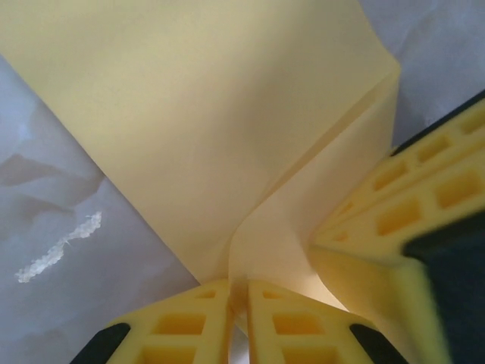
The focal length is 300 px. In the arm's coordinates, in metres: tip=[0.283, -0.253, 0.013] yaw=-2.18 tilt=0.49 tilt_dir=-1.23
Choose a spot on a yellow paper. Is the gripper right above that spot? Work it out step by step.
Yellow paper: pixel (235, 117)
Going straight down, the gripper lands at: (240, 293)
Gap right in the image ~ -0.003 m
Gap up in the image ~ 0.054 m
Image right, in the arm's axes = (cos(yaw), sin(yaw)) = (cos(-2.18), sin(-2.18)) = (-0.572, -0.820)
Image up, in the arm's axes = (-sin(yaw), cos(yaw)) = (0.820, -0.572)
Move = gap right * image right + gap up * image up = -0.003 * (-0.572, -0.820) + 0.054 * (0.820, -0.572) = (0.046, -0.028) m
Goal = tip + move = (0.283, -0.253) + (0.046, -0.028) = (0.329, -0.281) m
Length of the move = sqrt(0.046**2 + (-0.028)**2) = 0.054 m
Lined up (within 0.02 m)? 0.054 >= 0.02, so no
